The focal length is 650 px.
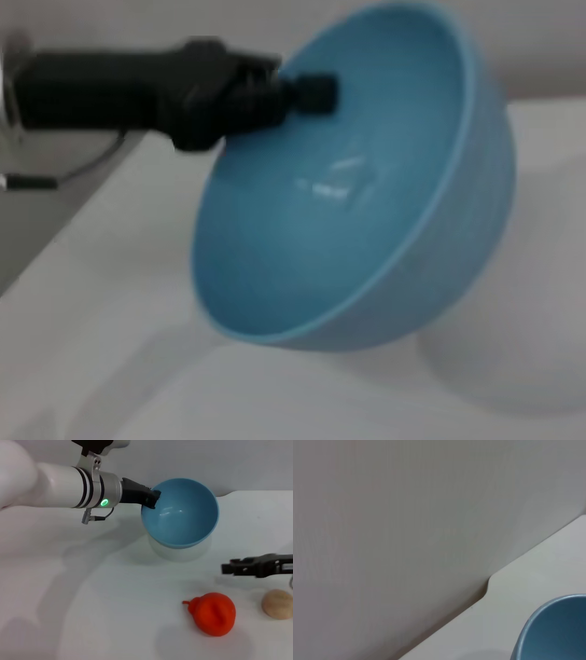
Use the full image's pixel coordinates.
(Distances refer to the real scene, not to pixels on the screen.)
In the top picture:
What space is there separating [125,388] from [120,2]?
1.311ft

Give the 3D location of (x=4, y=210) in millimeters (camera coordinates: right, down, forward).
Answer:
(-536, -17, 1213)

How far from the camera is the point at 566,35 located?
0.45m

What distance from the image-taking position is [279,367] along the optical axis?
43.6 centimetres

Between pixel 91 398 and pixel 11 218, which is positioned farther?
pixel 11 218

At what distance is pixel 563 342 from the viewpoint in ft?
1.10

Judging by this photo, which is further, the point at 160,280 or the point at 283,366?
the point at 160,280

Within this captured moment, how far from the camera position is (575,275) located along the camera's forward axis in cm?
35.9

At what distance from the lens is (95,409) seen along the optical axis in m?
0.52

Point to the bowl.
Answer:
[364, 205]

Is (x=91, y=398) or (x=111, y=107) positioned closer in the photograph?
(x=111, y=107)

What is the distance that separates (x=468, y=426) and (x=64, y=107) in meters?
0.27

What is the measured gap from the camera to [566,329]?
13.41 inches

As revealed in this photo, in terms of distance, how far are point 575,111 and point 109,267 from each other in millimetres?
449

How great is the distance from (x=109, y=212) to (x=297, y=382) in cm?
41.4

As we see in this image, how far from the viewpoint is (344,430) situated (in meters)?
0.37

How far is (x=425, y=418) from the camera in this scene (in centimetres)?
35.1

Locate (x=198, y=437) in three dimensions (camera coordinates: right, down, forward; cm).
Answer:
(-6.3, 14.5, 43.6)
